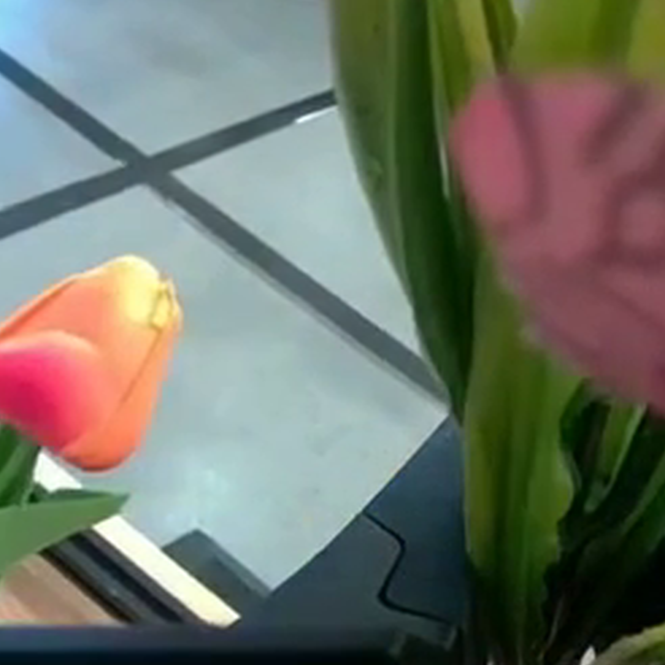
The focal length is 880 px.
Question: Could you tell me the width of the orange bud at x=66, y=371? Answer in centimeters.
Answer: About 3cm.

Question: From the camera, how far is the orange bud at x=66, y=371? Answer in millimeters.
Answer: Looks like 169mm.

